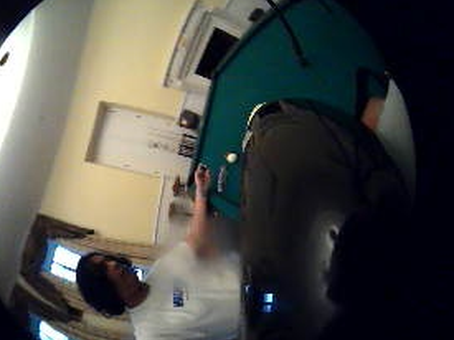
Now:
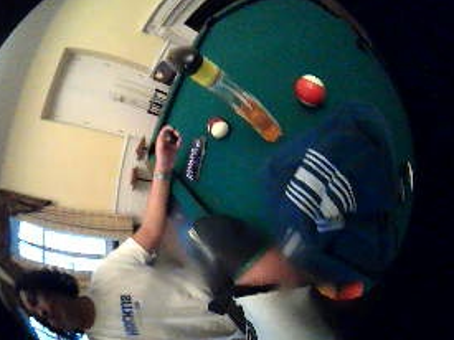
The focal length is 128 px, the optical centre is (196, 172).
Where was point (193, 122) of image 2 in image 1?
[217, 155]
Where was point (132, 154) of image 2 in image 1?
[169, 191]
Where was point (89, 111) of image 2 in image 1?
[129, 156]
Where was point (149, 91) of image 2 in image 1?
[177, 137]
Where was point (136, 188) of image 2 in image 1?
[173, 221]
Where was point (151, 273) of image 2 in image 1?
[195, 261]
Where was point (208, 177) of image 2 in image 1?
[230, 186]
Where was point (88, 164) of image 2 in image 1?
[129, 200]
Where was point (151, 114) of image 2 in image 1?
[182, 156]
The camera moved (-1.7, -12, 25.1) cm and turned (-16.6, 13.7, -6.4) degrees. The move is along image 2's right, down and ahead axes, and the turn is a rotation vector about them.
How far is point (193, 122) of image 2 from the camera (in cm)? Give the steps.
Match in image 1: (217, 155)
Lens distortion: small
Corrected for the turn = (217, 155) rotated by (16.6, -13.7, 6.4) degrees = (191, 116)
Disparity in y = 116 - 122 = -6 px, too small to triangulate
Estimated depth ≈ 51.3 cm
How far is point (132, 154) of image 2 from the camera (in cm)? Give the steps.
Match in image 1: (169, 191)
Lens distortion: small
Corrected for the turn = (169, 191) rotated by (16.6, -13.7, 6.4) degrees = (134, 148)
Disparity in y = 148 - 154 = -6 px, too small to triangulate
Estimated depth ≈ 246.4 cm
